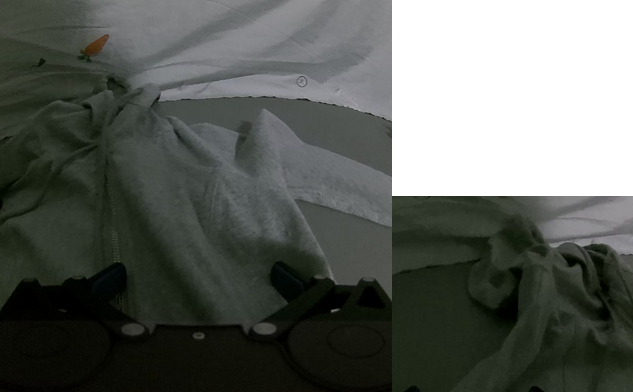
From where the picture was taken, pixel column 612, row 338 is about 197 mm away.
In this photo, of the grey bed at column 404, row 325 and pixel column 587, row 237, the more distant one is pixel column 587, row 237.
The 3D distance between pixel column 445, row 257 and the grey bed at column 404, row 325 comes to 162 mm.
